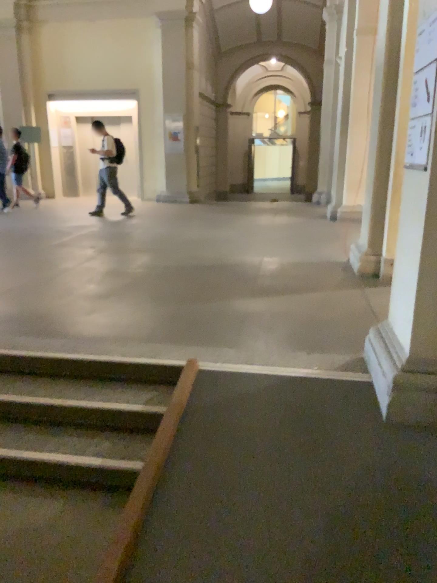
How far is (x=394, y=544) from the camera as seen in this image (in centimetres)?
171

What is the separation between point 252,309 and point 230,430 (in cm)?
166

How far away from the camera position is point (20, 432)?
2.70 meters

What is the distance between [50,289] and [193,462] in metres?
2.81

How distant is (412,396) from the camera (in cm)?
233

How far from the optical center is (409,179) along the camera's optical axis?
251 centimetres

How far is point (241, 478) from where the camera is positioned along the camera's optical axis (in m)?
2.03

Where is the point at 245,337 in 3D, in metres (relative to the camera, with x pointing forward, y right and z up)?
(3.34, 0.19, -0.36)

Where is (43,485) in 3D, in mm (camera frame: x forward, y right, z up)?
(2455, -879, -1007)

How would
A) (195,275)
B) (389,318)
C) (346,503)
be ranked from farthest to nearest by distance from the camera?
1. (195,275)
2. (389,318)
3. (346,503)

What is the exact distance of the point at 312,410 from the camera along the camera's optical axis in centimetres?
247

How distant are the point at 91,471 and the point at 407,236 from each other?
2015 millimetres

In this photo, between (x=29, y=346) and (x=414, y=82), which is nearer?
(x=414, y=82)

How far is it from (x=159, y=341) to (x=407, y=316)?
5.22ft

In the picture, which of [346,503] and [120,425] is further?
[120,425]

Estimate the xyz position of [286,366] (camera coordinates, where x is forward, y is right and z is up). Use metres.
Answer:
(2.90, 0.41, -0.49)

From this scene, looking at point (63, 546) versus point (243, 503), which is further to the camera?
point (63, 546)

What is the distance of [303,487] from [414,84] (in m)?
1.95

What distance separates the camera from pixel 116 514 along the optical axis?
88.9 inches

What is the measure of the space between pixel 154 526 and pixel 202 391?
908 millimetres

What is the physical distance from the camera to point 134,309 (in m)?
3.90

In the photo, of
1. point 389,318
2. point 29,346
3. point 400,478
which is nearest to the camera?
point 400,478

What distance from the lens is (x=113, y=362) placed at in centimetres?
300
